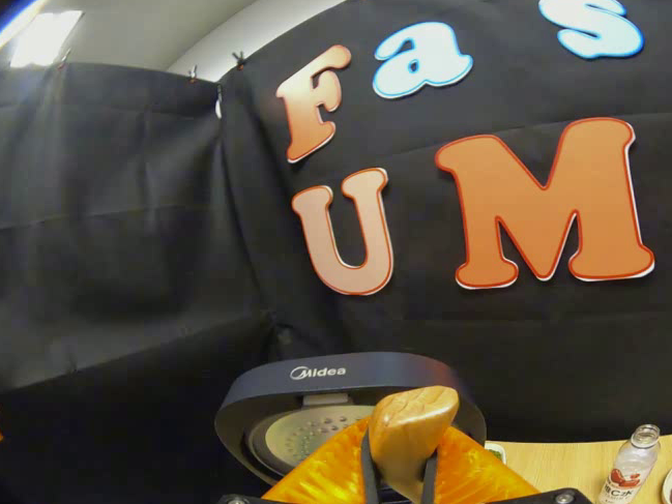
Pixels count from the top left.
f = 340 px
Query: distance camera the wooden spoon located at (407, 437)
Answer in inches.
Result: approx. 3.3in
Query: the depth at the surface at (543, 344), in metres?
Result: approx. 0.478m
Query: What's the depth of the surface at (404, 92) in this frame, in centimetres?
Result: approx. 60.8cm
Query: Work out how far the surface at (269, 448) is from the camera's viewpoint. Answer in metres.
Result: approx. 0.236m
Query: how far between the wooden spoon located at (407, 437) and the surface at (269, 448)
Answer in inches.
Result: approx. 8.4in
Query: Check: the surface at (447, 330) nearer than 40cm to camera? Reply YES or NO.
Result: NO
